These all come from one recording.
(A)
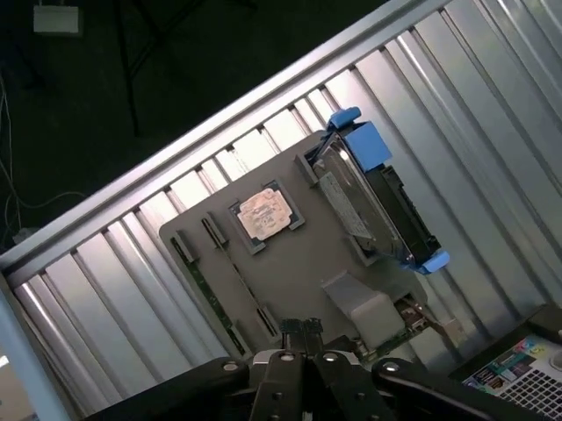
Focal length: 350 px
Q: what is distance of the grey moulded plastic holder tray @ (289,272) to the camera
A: Around 14.2 inches.
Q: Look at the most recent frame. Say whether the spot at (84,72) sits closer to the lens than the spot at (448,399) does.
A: No.
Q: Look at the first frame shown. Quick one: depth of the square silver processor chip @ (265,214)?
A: Around 13.7 inches.
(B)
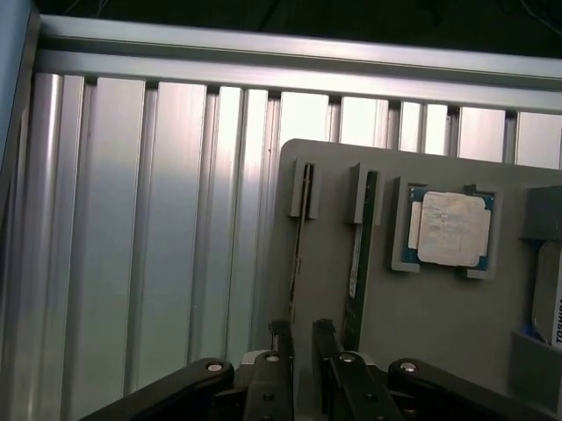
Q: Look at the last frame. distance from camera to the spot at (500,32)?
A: Around 42.7 inches.
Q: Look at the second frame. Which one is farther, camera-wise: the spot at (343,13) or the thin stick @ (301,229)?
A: The spot at (343,13).
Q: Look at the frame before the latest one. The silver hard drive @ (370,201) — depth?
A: Around 8.7 inches.
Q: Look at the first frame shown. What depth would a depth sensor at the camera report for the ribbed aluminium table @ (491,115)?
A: Around 14.9 inches.
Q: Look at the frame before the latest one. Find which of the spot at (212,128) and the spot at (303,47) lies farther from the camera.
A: The spot at (303,47).
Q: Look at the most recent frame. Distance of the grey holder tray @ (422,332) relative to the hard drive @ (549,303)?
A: Around 2.9 inches.
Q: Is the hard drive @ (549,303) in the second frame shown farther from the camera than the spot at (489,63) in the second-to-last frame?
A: No.
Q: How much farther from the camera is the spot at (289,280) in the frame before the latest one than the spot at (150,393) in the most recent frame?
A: 10.9 inches.
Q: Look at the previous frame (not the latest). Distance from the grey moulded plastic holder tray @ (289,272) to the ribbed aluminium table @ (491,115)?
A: Around 11.1 inches.
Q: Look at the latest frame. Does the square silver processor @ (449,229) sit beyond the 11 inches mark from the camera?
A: No.
